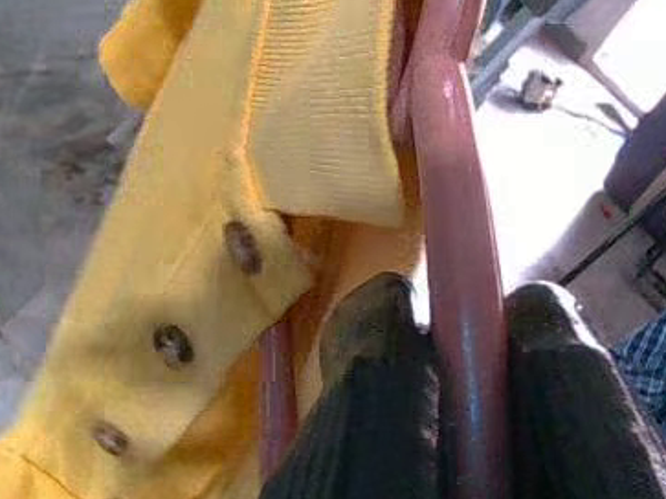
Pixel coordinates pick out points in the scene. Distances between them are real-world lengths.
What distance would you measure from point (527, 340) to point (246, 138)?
0.066m

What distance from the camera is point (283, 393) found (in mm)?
132

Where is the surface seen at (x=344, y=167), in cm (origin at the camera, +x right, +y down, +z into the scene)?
(0.2, -1.1, 10.2)

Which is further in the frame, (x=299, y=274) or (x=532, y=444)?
(x=299, y=274)

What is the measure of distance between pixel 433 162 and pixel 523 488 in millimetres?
38

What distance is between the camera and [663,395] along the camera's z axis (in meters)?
0.759

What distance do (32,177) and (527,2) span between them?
814mm

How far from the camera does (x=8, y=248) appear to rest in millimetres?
1076

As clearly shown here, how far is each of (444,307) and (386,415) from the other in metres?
0.018

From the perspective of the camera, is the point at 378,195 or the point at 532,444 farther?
the point at 378,195

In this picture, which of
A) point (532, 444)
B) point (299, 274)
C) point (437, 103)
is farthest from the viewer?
point (299, 274)

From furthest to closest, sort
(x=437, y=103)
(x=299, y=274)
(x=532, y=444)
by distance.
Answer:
1. (x=299, y=274)
2. (x=437, y=103)
3. (x=532, y=444)

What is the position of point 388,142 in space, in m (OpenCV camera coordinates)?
(0.007, -0.014, 0.094)

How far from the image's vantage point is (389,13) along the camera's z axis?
96 mm

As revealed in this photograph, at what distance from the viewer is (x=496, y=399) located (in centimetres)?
7.1

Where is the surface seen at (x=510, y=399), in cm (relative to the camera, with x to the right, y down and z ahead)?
(1.8, 1.5, 7.2)

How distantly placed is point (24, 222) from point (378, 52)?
3.661 ft

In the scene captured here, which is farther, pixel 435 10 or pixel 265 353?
pixel 265 353

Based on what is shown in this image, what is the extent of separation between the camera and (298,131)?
0.111 meters

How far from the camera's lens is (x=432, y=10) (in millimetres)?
92

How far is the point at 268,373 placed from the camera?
0.135 metres

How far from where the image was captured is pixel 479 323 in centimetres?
7.5
